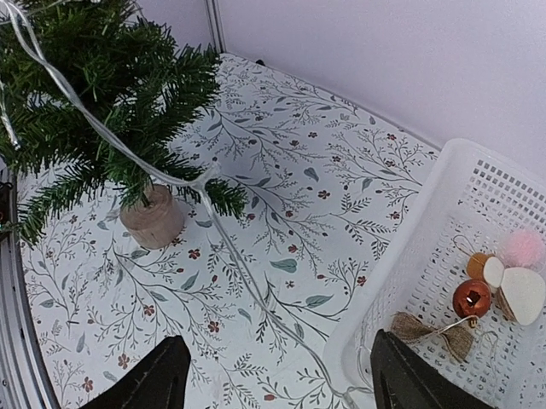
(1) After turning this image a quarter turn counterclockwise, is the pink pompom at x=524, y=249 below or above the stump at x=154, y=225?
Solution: Above
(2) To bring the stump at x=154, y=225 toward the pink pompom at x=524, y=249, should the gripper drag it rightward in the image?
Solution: Yes
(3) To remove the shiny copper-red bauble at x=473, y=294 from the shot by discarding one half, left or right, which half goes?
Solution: Right
